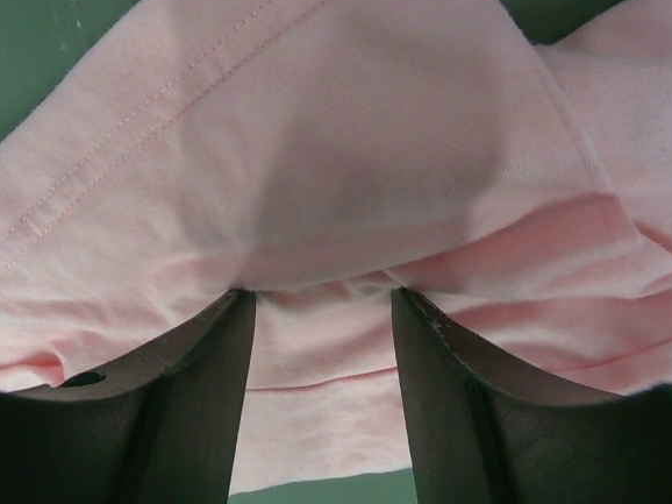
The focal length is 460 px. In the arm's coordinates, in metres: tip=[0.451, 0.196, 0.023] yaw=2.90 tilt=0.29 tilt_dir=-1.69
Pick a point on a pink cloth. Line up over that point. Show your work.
Pink cloth: at (311, 120)
Spot straight below the gripper: (322, 290)
Error right in the image ~ -0.001 m
Error up in the image ~ 0.060 m
Image right, in the arm's axes = (cos(yaw), sin(yaw)) = (cos(2.90), sin(2.90)) = (-0.971, 0.239)
Image up, in the arm's axes = (-sin(yaw), cos(yaw)) = (-0.239, -0.971)
Move = error right * image right + error up * image up = -0.001 * (-0.971, 0.239) + 0.060 * (-0.239, -0.971) = (-0.013, -0.058) m
Target = tip + move = (0.451, 0.196) + (-0.013, -0.058) = (0.438, 0.138) m
Distance to move = sqrt((-0.013)**2 + (-0.058)**2) = 0.059 m
Lined up before the move (within 0.02 m)? 0.059 >= 0.02, so no
